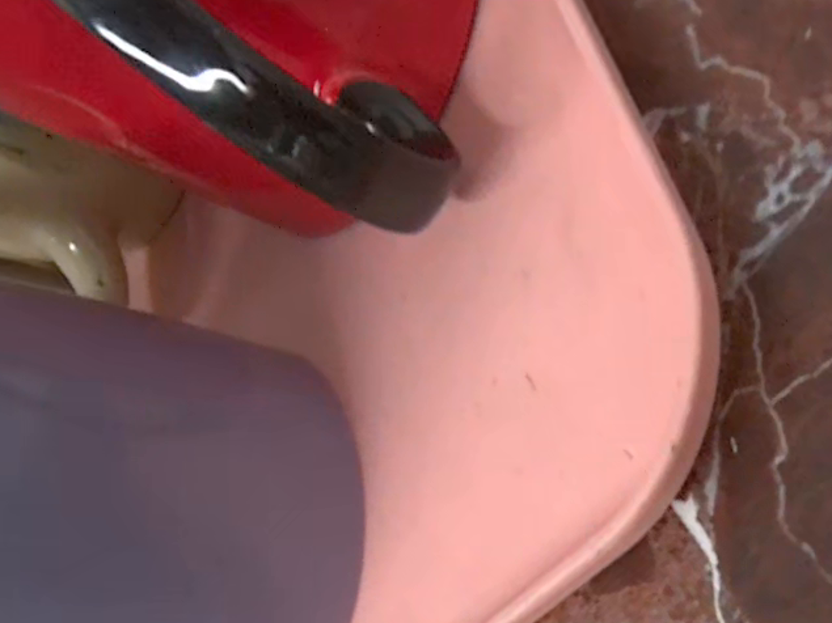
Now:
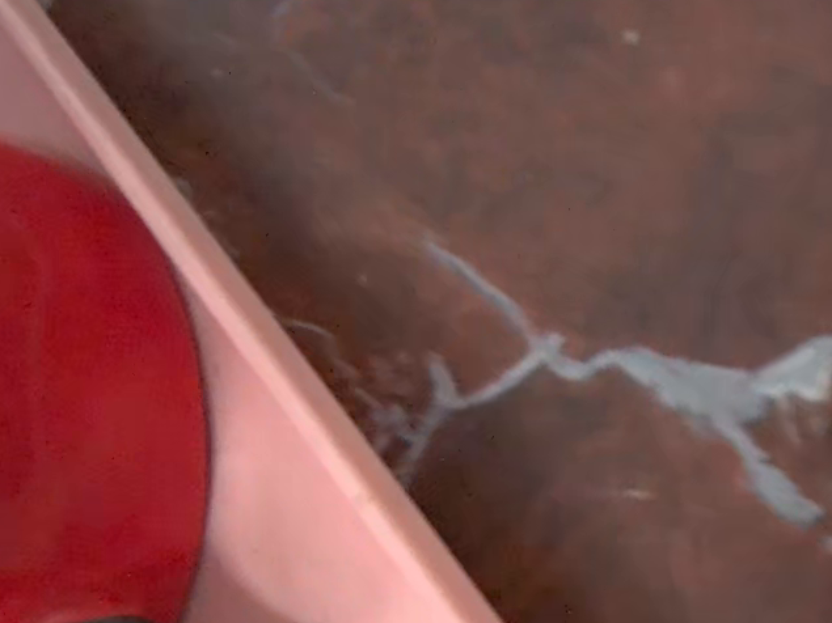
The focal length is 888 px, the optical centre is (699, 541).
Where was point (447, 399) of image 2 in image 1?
out of view
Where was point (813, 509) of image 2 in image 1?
out of view
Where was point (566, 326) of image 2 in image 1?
out of view
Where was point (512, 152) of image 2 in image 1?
out of view
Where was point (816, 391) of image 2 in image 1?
out of view
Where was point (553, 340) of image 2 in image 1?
out of view
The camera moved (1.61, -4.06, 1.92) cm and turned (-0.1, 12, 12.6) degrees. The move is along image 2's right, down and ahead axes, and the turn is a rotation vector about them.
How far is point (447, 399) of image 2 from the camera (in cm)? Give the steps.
In image 1: out of view, so can't triangulate
Depth by eye: about 11.3 cm
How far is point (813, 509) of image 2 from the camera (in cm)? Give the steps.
In image 1: out of view, so can't triangulate
Depth by eye: about 9.7 cm
